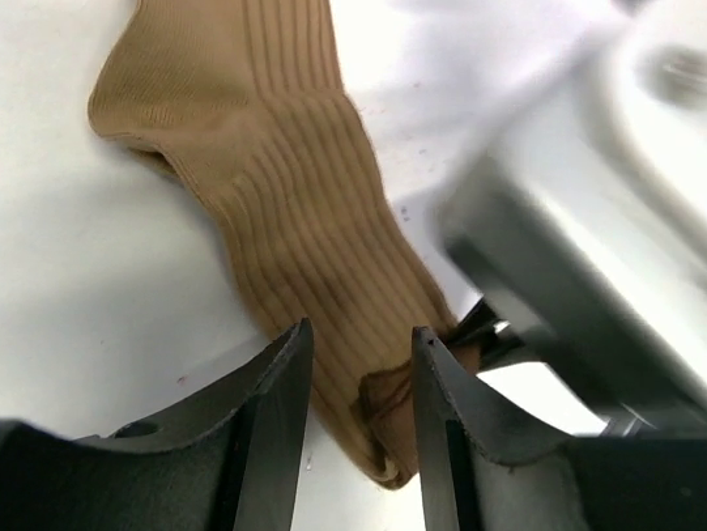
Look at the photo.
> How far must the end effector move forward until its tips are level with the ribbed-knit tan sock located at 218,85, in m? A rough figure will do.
Approx. 0.06 m
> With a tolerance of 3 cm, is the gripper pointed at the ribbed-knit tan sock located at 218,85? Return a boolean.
False
